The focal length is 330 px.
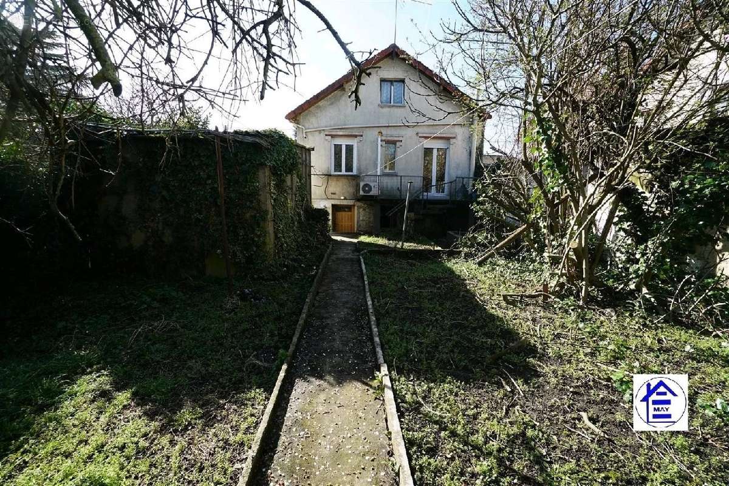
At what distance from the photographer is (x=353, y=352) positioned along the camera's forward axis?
4.57 metres

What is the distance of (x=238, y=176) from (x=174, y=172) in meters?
1.34

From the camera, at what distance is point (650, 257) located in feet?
18.3

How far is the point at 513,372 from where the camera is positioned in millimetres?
4012

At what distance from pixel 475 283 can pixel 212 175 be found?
6272 mm

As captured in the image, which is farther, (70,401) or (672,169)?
(672,169)

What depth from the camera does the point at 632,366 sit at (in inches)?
160

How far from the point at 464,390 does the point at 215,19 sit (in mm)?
4073

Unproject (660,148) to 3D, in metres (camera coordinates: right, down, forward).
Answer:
(4.79, -1.53, 5.32)

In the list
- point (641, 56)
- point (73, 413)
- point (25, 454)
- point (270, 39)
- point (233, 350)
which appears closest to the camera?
point (270, 39)

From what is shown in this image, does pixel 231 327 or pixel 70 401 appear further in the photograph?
pixel 231 327

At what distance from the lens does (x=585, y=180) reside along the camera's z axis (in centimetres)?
659

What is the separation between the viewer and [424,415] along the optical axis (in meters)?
3.21

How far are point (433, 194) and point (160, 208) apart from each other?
35.6ft

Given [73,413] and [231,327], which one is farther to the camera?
[231,327]

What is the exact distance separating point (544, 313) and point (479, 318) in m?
1.29

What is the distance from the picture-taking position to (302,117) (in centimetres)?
1470

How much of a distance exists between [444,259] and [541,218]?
3000 mm

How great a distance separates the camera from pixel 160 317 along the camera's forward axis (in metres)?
5.48

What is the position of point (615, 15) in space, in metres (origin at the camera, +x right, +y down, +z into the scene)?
(3.56, -3.23, 4.66)

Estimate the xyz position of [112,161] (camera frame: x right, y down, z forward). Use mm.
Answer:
(-5247, -1703, 6844)

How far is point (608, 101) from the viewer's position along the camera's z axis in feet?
19.9

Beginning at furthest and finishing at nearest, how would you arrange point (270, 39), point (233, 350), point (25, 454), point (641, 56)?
point (641, 56) → point (233, 350) → point (25, 454) → point (270, 39)
